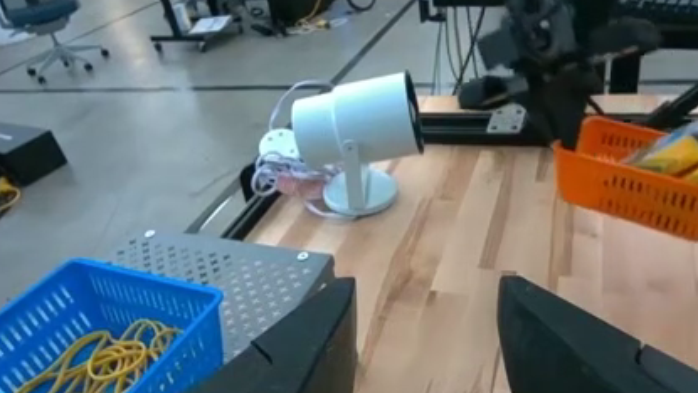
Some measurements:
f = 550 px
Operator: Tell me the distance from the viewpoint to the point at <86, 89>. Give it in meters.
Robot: 4.320
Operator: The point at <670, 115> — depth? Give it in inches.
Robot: 28.3
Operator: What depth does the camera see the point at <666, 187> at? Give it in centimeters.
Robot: 43.1
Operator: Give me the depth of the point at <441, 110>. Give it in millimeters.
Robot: 940
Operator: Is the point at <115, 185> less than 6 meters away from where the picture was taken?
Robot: Yes.
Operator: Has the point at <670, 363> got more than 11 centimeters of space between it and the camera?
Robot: No.
